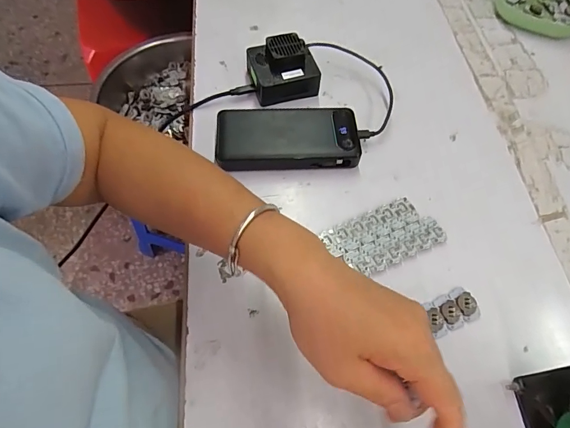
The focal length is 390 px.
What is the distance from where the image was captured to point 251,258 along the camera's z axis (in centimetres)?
24.8

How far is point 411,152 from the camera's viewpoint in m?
0.45

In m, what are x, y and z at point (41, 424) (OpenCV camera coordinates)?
(-0.126, 0.109, 0.200)

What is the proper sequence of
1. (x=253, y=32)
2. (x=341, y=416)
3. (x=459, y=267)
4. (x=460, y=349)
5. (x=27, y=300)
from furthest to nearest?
1. (x=253, y=32)
2. (x=459, y=267)
3. (x=460, y=349)
4. (x=341, y=416)
5. (x=27, y=300)

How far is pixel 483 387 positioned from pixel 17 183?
1.268 ft

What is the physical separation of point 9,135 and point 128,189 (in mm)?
79

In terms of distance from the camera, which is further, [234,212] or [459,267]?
[459,267]

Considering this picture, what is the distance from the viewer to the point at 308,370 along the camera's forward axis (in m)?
0.33

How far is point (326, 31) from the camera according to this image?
59.8cm

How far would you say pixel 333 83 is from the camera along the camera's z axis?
497mm

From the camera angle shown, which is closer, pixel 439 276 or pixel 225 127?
pixel 439 276

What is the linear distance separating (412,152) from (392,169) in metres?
0.04

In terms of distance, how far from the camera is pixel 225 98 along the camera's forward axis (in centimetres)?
47.3

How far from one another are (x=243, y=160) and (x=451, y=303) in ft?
0.81

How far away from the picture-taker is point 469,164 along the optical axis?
1.474 ft

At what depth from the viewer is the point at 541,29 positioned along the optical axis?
0.58 meters

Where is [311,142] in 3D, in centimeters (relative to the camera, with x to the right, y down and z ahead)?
(2.9, -7.7, 42.0)

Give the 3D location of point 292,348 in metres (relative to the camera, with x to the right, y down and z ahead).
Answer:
(0.006, 0.116, 0.335)

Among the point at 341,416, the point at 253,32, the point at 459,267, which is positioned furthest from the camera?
the point at 253,32

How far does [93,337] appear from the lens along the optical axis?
26.0 cm

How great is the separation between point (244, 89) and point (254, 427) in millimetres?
364

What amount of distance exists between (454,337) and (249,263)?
0.708 feet

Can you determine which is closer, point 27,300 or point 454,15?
point 27,300
